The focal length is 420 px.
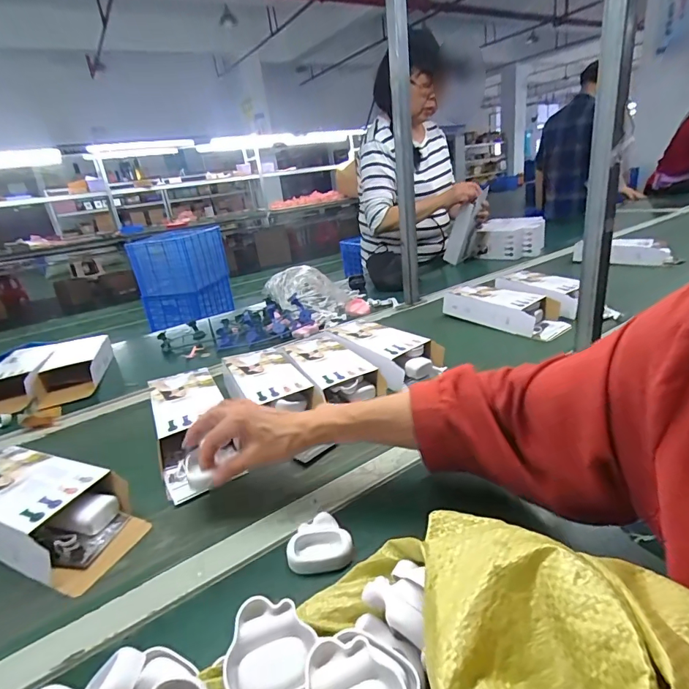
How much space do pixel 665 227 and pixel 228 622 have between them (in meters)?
1.977

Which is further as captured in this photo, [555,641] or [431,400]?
[431,400]

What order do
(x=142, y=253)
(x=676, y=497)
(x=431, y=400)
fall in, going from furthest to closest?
1. (x=142, y=253)
2. (x=431, y=400)
3. (x=676, y=497)

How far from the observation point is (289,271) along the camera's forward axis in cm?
111.6

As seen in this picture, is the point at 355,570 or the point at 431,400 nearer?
the point at 355,570

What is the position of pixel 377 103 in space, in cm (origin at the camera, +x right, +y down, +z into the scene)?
(10.3, -76.5, 132.9)

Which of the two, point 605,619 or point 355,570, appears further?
point 355,570

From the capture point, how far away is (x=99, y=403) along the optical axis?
74.5 centimetres

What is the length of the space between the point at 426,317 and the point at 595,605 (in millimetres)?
844

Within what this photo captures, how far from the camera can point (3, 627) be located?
0.367 meters

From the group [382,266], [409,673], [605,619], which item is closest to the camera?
[605,619]

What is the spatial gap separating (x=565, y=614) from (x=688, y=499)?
120mm

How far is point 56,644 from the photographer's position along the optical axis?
34.9 centimetres

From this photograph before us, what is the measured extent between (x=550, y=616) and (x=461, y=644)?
0.041m

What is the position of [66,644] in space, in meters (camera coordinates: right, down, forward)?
(-0.230, 0.249, 0.347)

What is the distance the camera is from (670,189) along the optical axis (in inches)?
87.39

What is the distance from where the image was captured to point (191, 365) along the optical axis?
2.893ft

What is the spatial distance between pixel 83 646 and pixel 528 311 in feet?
2.654

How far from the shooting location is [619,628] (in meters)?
0.153

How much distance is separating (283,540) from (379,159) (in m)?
1.184

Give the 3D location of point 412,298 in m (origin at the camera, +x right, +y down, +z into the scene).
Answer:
(0.171, -0.115, 1.049)

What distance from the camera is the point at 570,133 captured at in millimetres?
2374

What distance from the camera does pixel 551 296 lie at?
2.818 ft
